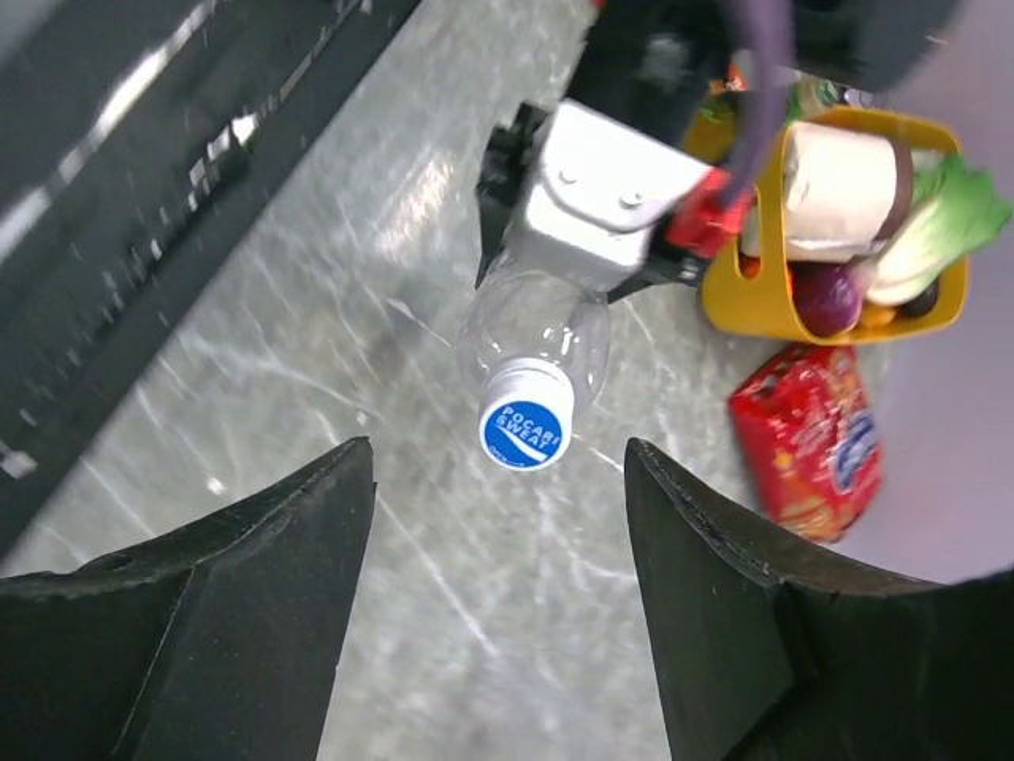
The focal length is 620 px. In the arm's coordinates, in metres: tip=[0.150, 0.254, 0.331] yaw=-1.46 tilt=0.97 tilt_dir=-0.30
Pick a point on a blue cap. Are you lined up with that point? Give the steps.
Blue cap: pixel (525, 433)
Spot straight below the gripper: (278, 397)
Gap right in the picture ≈ 0.030 m
Gap up in the picture ≈ 0.000 m
Picture right, in the arm's axes = (cos(yaw), sin(yaw)) = (cos(-1.46), sin(-1.46)) = (0.111, -0.994)
Picture up, in the arm's axes = (-sin(yaw), cos(yaw)) = (0.994, 0.111)
Move = gap right * picture right + gap up * picture up = 0.030 * (0.111, -0.994) + 0.000 * (0.994, 0.111) = (0.003, -0.030) m
New position = tip + move = (0.150, 0.254) + (0.003, -0.030) = (0.153, 0.224) m
Length of the move = sqrt(0.003^2 + (-0.030)^2) = 0.030 m
Lined up (within 0.02 m)? 0.030 >= 0.02, so no
